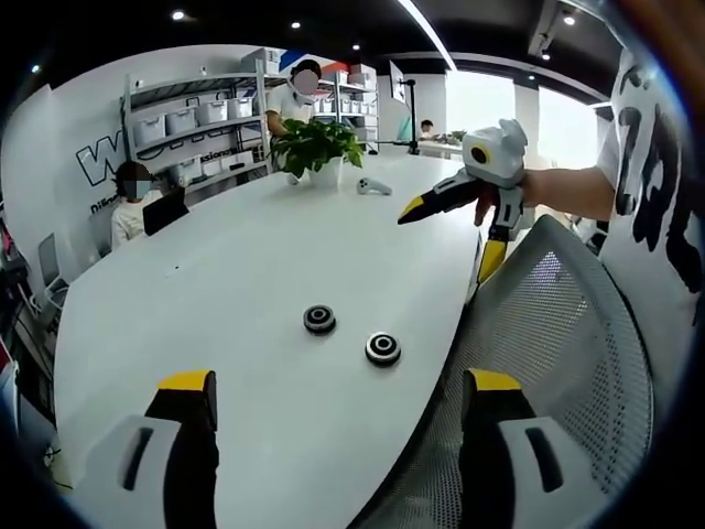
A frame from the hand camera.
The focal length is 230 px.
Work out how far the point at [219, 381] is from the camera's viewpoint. About 9.5 inches
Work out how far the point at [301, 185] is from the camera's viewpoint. About 39.2 inches
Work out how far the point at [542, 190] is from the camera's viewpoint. About 8.8 inches
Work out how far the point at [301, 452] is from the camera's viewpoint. About 6.8 inches
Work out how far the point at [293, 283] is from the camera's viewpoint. About 15.9 inches
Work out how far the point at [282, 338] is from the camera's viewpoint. About 11.9 inches
